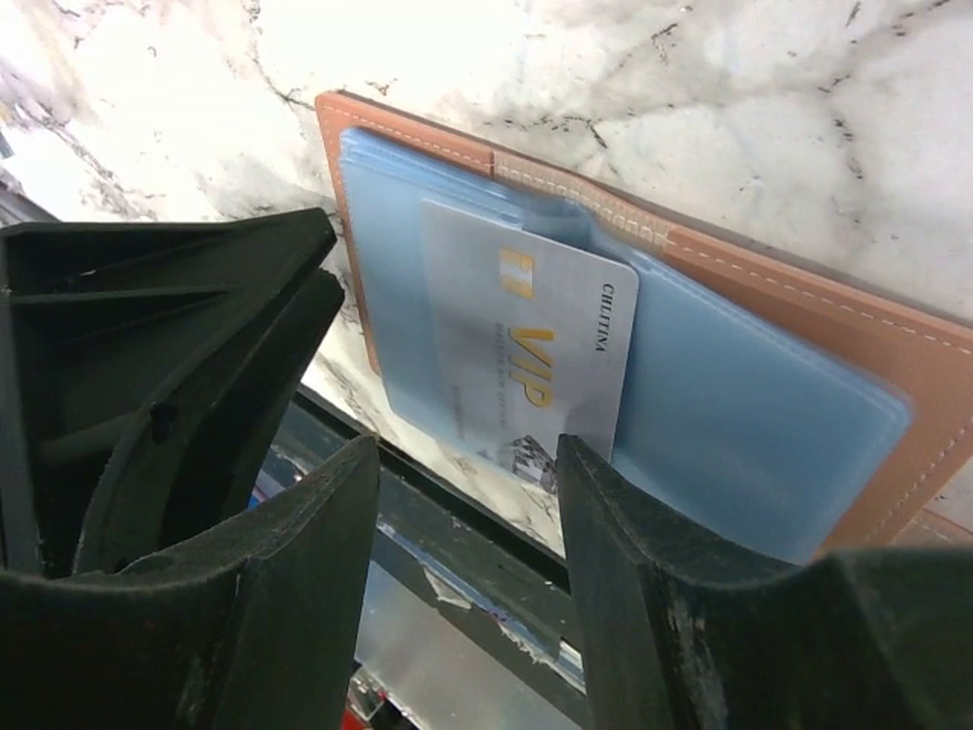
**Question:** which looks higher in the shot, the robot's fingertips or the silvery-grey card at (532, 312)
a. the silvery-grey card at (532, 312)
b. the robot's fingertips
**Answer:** a

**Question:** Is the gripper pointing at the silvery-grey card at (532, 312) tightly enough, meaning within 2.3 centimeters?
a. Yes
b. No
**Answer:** b

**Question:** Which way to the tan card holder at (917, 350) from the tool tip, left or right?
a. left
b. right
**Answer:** b

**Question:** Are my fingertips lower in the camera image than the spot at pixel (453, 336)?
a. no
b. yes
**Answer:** b

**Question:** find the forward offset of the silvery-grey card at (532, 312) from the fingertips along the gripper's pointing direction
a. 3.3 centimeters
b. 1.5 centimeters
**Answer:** b

